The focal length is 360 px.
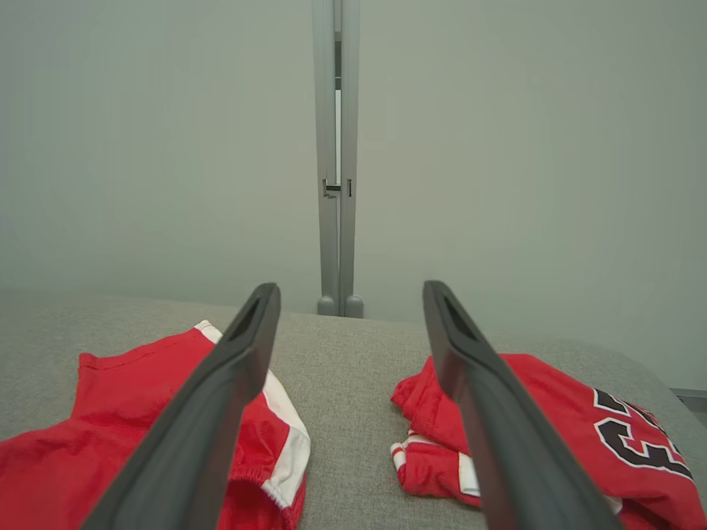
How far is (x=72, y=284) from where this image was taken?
0.798 meters

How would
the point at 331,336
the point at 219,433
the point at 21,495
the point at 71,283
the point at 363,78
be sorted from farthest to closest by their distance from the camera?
the point at 71,283, the point at 363,78, the point at 331,336, the point at 21,495, the point at 219,433

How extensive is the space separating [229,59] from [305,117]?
157mm

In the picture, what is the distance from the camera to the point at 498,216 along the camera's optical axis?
59.3 centimetres

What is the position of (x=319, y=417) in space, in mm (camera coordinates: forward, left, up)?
(312, 30, -132)

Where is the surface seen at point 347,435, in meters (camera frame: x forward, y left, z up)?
(0.297, 0.005, -0.141)

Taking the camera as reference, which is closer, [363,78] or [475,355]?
[475,355]

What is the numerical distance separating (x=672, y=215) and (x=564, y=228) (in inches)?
5.73

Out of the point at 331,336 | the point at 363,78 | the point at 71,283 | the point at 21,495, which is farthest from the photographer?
the point at 71,283

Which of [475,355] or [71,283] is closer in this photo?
[475,355]

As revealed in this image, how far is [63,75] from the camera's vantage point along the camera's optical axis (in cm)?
62.3

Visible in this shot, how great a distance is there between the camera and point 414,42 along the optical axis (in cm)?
51.6

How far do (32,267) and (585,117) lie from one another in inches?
44.87

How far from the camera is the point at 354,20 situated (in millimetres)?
507

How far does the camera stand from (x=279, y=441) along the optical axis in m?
0.248

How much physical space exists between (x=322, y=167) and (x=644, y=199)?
0.492 m

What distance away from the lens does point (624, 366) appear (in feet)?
1.412

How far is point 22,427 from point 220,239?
0.474 m

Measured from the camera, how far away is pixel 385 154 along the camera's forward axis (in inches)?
22.83

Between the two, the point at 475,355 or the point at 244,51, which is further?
the point at 244,51

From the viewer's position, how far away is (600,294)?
0.603 metres

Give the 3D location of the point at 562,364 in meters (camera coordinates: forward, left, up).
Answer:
(0.419, -0.238, -0.114)

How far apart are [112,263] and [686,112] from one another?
1.045 metres
